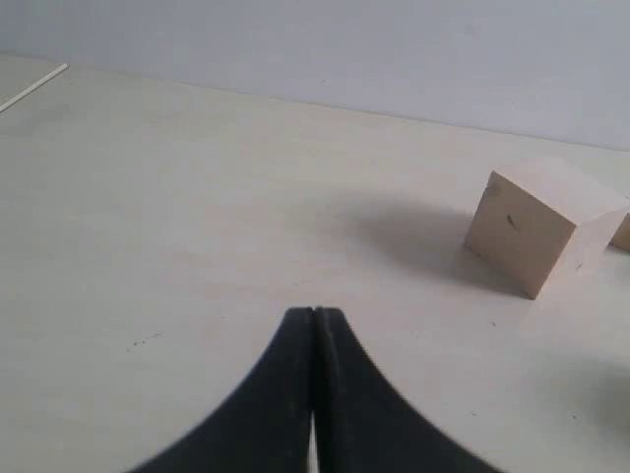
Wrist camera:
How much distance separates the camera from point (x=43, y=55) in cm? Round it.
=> 67
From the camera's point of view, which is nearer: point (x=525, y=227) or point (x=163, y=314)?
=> point (x=163, y=314)
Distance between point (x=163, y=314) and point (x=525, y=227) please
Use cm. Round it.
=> 28
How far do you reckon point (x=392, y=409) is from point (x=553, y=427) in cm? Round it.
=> 29
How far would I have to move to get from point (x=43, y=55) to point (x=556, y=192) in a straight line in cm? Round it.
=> 65
